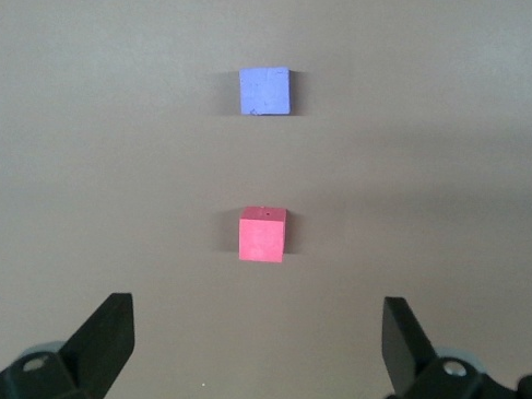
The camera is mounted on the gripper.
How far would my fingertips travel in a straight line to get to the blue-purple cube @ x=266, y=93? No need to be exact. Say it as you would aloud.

Forty-one centimetres

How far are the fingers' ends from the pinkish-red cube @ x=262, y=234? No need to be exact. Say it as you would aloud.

Forty-one centimetres

